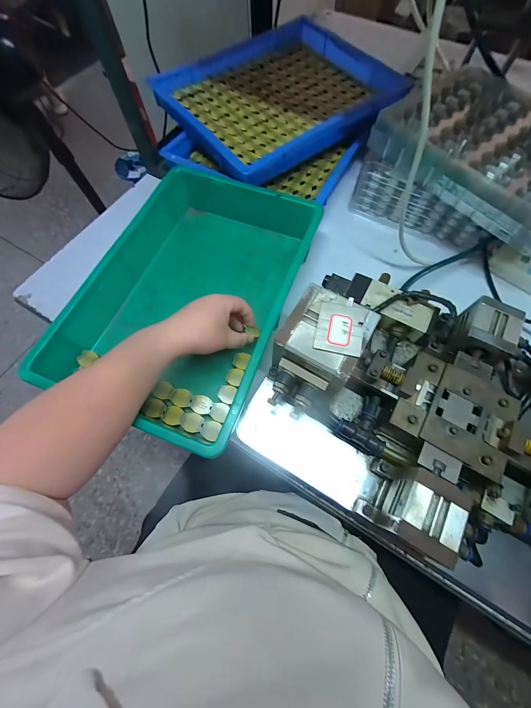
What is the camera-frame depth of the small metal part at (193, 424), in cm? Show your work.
Opposite edges: (180, 422), (203, 422)
Physical size parallel to the image plane ~ 3.2 cm
Size in the image = 203 - 180 = 23 px
Focal length ~ 270 px
Distance = focal length * physical size / size in the image = 270 * 3.2 / 23 = 37.6 cm
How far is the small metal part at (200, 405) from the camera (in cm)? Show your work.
Opposite edges: (191, 400), (210, 408)
Physical size parallel to the image plane ~ 3.0 cm
Size in the image = sqrt((210 - 191)**2 + (408 - 400)**2) = 21 px
Distance = focal length * physical size / size in the image = 270 * 3.0 / 21 = 38.6 cm
